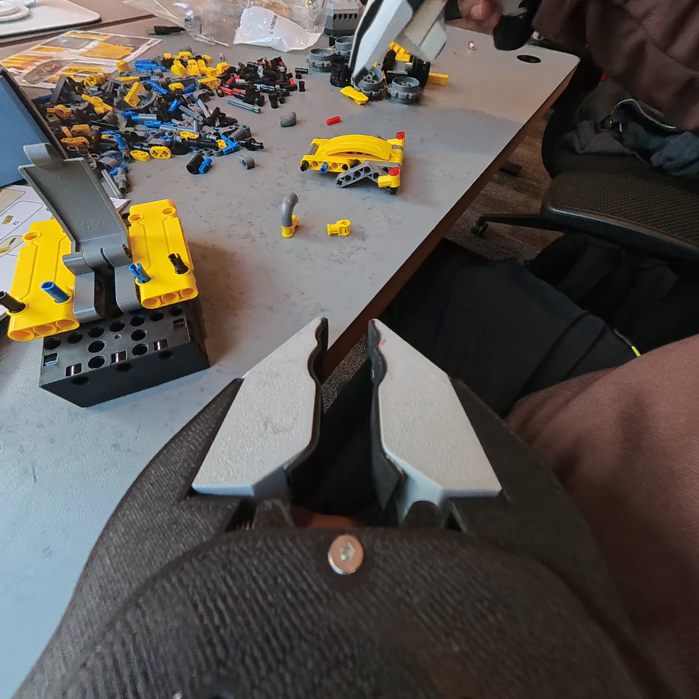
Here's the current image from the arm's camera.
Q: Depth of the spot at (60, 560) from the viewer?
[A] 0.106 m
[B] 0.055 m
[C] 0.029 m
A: [A]
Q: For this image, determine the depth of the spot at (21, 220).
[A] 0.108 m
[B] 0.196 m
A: [B]
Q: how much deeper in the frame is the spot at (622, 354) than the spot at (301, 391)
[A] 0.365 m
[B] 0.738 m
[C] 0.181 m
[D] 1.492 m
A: [C]
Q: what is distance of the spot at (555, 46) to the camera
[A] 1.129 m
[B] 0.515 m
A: [B]
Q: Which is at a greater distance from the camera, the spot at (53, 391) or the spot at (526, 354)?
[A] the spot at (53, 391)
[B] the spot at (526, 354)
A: [B]
